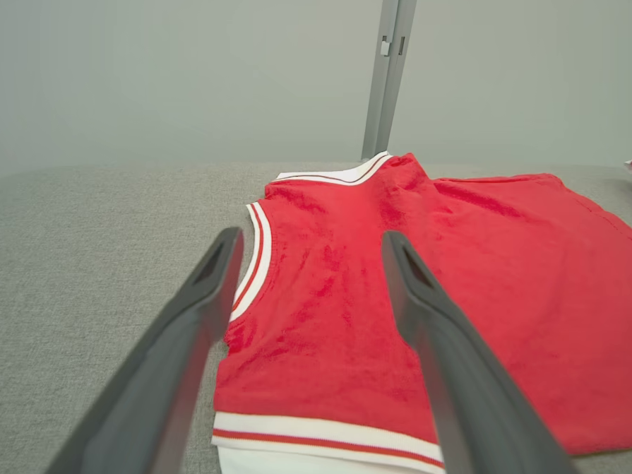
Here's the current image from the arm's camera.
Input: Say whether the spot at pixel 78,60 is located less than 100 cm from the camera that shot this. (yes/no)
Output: yes
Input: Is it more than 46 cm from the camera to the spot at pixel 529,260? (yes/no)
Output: no
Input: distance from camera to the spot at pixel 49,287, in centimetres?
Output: 25.0 cm from the camera.
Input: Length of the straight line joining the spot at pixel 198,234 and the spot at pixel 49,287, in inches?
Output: I get 4.8 in.
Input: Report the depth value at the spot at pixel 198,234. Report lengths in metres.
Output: Somewhere near 0.312 m.
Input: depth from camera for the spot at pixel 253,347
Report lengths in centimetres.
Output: It's 20.6 cm away.
